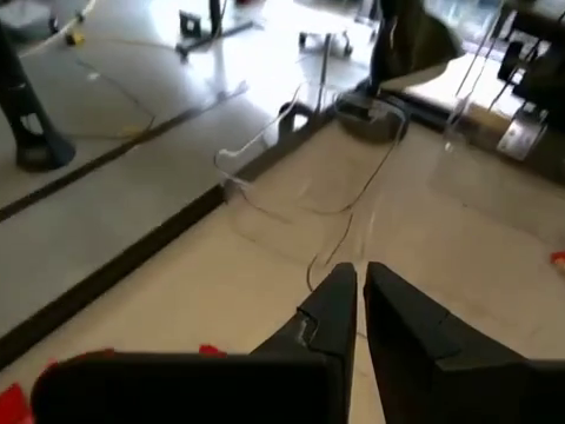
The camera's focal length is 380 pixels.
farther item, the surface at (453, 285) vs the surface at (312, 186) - the surface at (312, 186)
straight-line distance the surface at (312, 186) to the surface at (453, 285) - 0.245m
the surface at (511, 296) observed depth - 0.448m
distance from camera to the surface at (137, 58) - 2.839m
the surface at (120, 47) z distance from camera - 2.943m
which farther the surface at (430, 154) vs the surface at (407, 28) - the surface at (430, 154)
